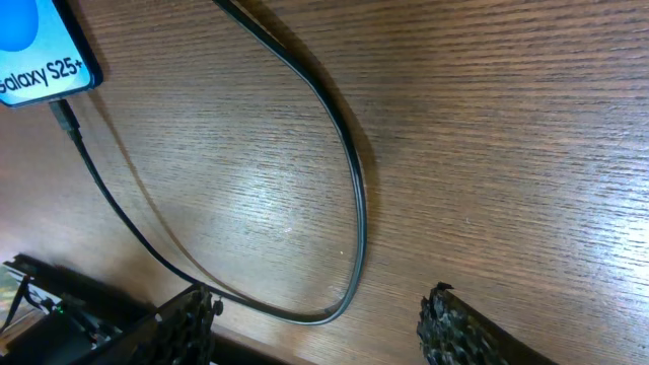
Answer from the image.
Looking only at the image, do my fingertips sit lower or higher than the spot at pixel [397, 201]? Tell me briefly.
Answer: The fingertips are lower in the image.
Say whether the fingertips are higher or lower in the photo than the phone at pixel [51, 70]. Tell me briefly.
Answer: The fingertips are lower in the photo.
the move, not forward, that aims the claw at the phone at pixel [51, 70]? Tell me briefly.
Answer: I'd say 16.0 cm to the left and 5.1 cm up.
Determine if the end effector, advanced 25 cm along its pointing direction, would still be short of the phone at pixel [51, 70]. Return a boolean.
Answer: false
